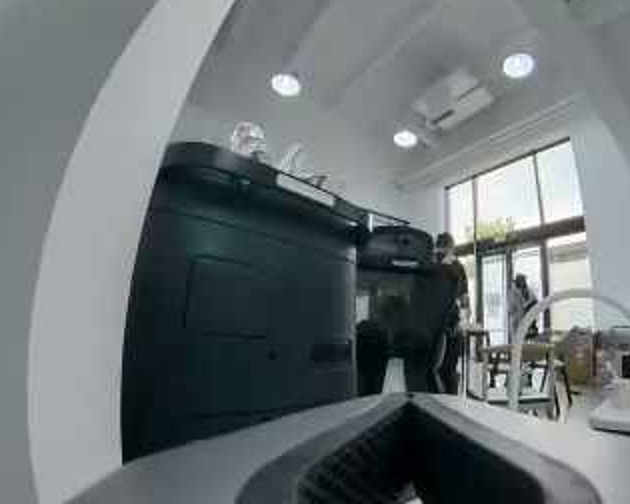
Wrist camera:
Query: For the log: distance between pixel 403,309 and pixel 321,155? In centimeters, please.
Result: 594.3cm
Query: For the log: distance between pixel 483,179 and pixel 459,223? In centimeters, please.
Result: 119.9cm
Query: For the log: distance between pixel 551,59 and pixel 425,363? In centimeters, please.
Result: 596.5cm
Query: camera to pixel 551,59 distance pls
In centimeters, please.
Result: 370.7cm
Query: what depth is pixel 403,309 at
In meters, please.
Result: 1.075m
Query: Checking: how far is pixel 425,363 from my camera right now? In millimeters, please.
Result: 1050mm
